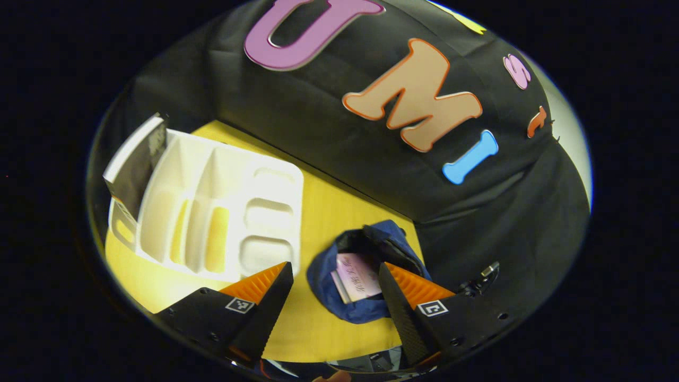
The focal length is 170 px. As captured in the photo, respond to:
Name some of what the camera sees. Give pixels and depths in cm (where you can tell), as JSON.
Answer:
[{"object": "blue schoolbag", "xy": [366, 312]}, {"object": "dark-covered book", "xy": [135, 164]}, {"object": "pink book", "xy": [357, 278]}, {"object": "white bookshelf", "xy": [212, 217], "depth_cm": 32.2}]

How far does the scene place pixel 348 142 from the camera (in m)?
0.46

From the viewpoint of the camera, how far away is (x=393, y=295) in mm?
90

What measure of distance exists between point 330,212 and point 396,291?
0.49m

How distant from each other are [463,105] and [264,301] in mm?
528

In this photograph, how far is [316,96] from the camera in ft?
1.14

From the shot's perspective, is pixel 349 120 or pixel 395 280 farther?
pixel 349 120

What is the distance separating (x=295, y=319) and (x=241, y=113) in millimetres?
678

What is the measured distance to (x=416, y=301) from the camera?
72mm

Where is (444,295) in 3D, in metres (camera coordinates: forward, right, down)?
(0.072, 0.065, 0.070)

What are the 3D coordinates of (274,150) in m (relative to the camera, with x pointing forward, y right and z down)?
(0.575, -0.240, -0.185)

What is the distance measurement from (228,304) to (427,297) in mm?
111

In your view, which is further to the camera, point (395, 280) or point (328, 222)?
point (328, 222)

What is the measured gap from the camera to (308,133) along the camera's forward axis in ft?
1.51

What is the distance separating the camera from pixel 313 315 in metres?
0.32

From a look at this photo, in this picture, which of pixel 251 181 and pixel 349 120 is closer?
pixel 251 181

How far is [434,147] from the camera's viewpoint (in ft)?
1.33

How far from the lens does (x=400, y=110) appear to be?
345mm
